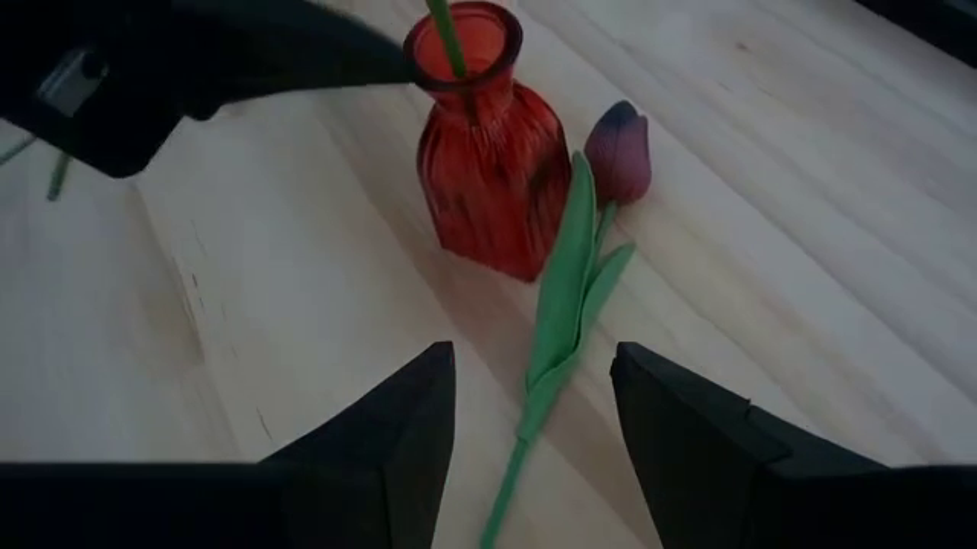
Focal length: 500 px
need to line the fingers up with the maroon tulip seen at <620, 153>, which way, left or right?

right

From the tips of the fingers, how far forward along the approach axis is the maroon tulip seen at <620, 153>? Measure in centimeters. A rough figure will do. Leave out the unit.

13

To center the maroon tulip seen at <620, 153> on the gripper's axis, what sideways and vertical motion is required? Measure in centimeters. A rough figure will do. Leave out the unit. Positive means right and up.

5, 3

